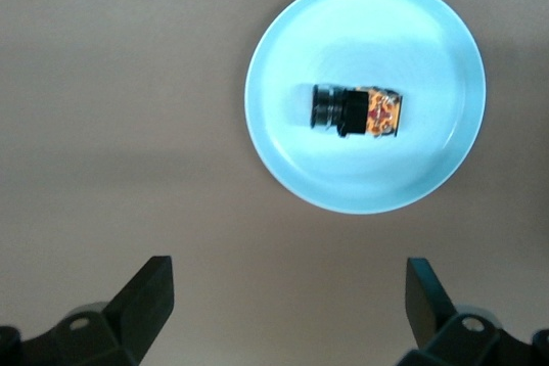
1. Up or down in the image to point at the orange switch near [356, 112]?
Up.
2. How far is the light blue plate near [290, 161] from the end effector fingertips? Give it in metres. A rough figure will do.
Roughly 0.17 m.
3. Estimate how much forward motion is left before the fingertips come level with the orange switch near [356, 112]. Give it in metres. A rough figure will do.
Roughly 0.14 m.
4. Align with the orange switch near [356, 112]: left or right?
Right.
